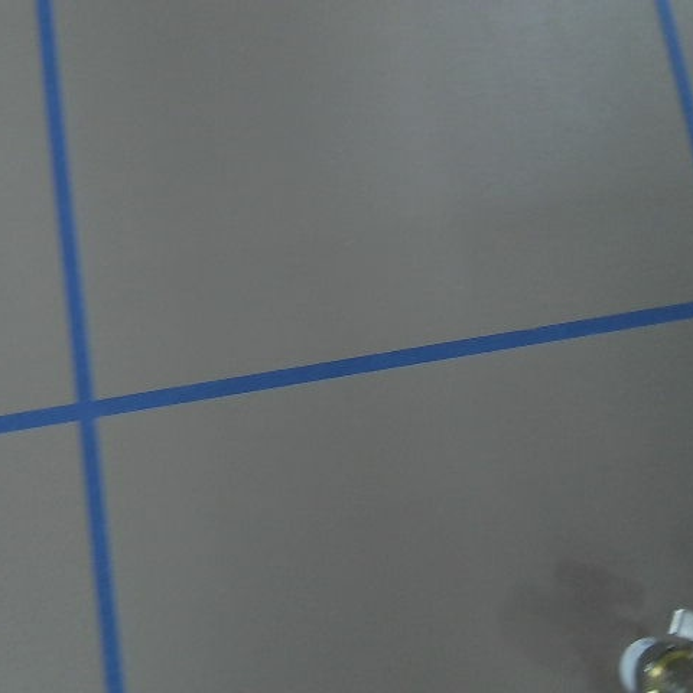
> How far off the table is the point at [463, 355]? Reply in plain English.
Its height is 0 mm.
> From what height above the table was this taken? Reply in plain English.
The camera is at 388 mm.
